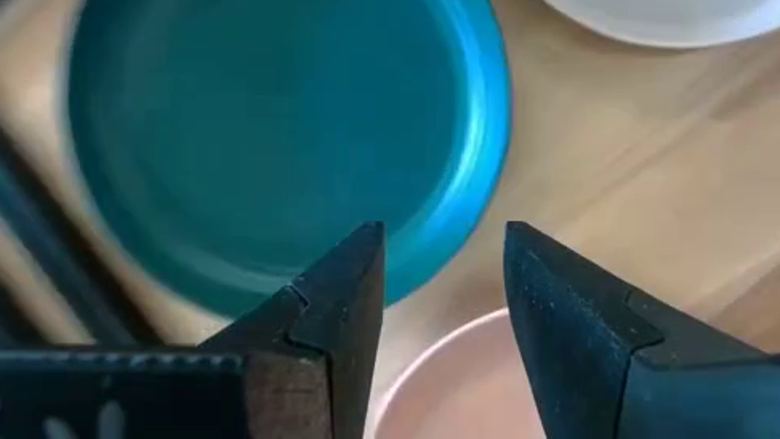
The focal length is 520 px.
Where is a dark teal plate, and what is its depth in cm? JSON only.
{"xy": [289, 103], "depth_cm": 24.7}
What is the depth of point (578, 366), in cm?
7.2
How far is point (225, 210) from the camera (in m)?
0.25
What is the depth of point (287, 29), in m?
0.24
